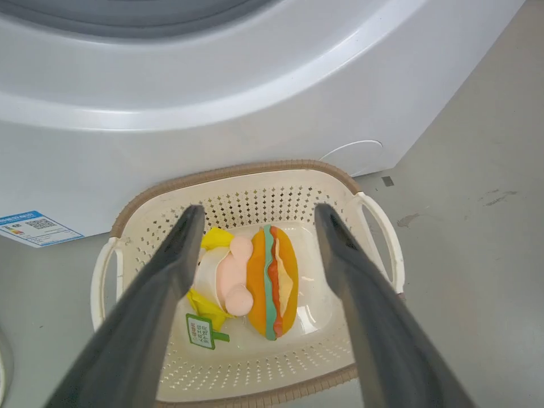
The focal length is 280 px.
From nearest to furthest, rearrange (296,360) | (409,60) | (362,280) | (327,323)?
(362,280), (409,60), (296,360), (327,323)

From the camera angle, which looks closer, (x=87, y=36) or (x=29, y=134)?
(x=87, y=36)

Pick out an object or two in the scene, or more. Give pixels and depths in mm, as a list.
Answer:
- green tag [200,330]: 353 mm

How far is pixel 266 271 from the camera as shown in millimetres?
351

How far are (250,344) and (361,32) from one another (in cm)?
39.5

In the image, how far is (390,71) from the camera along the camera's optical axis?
10.54 inches

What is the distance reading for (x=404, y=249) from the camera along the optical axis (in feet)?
1.518

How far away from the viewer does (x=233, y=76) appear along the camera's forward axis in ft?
0.816

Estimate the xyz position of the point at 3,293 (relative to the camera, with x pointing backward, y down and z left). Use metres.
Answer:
(-0.418, 0.144, 0.431)

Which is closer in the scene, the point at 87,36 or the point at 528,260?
the point at 87,36

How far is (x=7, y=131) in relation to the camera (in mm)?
216

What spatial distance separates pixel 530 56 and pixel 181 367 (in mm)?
1008

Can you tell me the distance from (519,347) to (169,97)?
577 mm

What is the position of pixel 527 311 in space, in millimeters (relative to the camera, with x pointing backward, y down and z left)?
(-423, 167, -395)

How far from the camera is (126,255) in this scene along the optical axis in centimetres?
31.7

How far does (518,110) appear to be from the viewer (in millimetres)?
597

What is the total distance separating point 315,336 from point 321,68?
34.5 cm

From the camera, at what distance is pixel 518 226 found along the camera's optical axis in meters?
0.485
